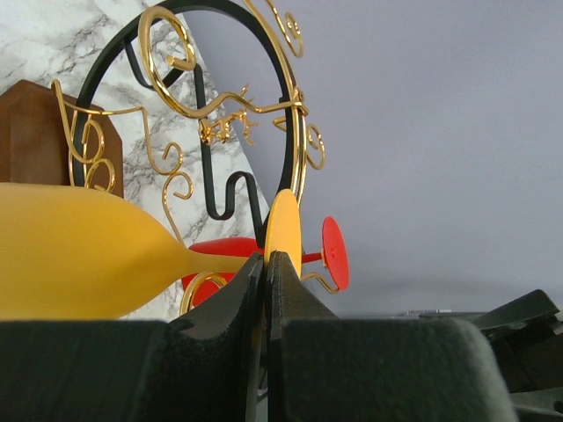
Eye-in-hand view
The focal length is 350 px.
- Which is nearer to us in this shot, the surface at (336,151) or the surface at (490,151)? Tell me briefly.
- The surface at (490,151) sits closer.
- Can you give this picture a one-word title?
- Curlicues
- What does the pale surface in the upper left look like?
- White marble with grey veins
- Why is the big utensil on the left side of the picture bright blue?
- It isn't blue; the big utensil on the left is yellow.
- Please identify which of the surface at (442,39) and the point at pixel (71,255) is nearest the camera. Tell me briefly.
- Should be the point at pixel (71,255).
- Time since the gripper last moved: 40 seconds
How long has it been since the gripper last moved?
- It has been 40 seconds since the gripper last moved.
